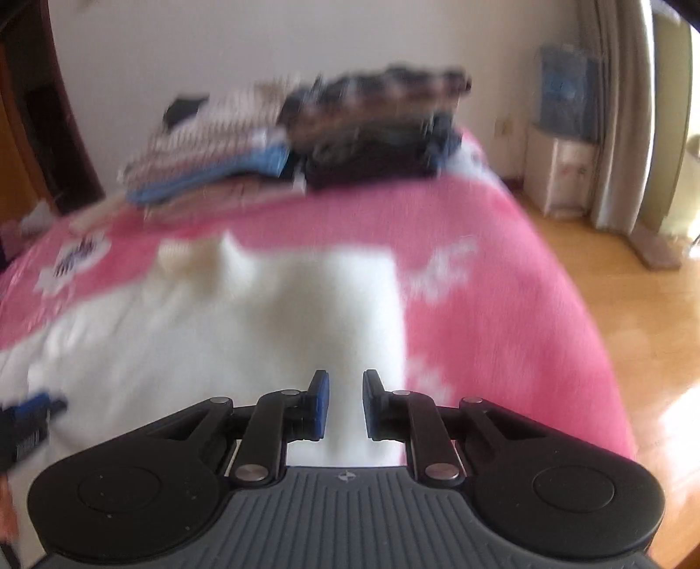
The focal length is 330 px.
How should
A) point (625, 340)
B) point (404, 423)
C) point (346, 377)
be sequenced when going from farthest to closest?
point (625, 340), point (346, 377), point (404, 423)

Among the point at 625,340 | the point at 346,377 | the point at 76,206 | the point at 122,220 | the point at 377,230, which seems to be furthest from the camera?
the point at 76,206

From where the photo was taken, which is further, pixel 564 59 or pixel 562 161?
pixel 562 161

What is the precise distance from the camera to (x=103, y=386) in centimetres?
24.6

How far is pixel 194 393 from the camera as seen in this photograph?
233mm

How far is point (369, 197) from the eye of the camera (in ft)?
1.42

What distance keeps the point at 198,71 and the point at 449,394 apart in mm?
1547

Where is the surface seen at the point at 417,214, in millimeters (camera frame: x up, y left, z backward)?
(106, -83, -381)

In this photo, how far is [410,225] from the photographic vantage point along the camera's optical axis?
0.36 m

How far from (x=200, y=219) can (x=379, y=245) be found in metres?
0.31

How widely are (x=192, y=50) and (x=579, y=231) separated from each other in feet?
6.08

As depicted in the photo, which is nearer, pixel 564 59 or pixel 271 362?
pixel 271 362

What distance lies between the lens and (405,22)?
0.93 m

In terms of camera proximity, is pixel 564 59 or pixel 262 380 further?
pixel 564 59

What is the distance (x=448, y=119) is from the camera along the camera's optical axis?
0.42 metres

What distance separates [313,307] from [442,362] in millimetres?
110

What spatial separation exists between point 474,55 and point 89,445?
5.170 feet

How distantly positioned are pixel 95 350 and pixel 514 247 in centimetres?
47.2

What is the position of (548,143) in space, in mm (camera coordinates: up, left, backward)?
(649, -817, -1044)

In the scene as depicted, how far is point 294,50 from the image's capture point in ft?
3.37

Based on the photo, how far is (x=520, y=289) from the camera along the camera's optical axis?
0.27 metres

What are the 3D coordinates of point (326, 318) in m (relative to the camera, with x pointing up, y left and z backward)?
(-0.012, 0.017, -0.247)

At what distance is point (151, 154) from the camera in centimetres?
39.5
